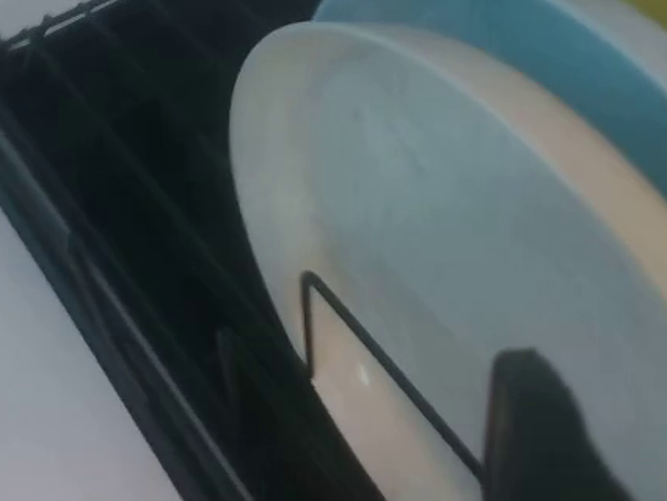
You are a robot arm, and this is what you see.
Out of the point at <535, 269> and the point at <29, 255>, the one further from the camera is the point at <29, 255>.
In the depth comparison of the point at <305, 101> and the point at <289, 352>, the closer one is the point at <305, 101>.
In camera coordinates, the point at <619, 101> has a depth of seven inches.
